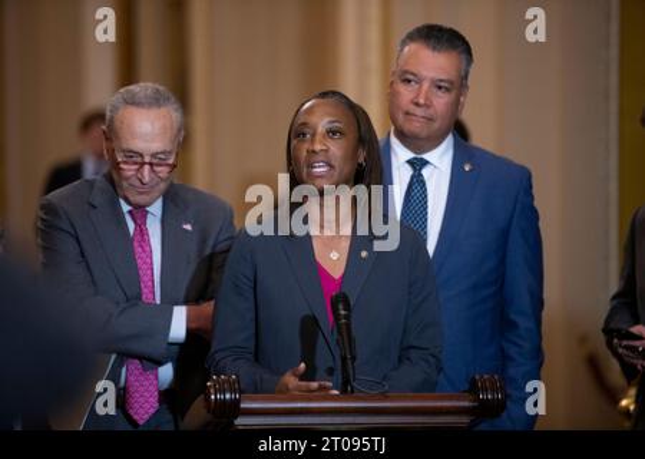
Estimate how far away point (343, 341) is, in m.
4.23
